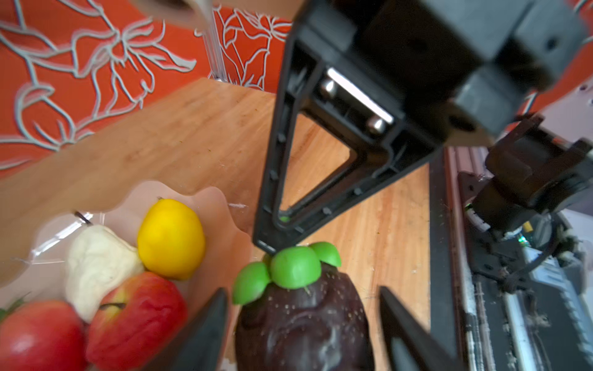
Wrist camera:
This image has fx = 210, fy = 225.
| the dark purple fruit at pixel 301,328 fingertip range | 23 millimetres |
